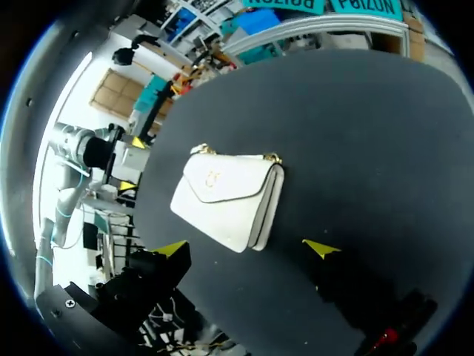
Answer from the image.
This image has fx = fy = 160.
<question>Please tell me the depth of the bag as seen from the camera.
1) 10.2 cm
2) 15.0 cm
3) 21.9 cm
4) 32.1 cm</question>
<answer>3</answer>
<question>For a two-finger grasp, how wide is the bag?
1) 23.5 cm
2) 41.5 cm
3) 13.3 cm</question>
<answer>3</answer>
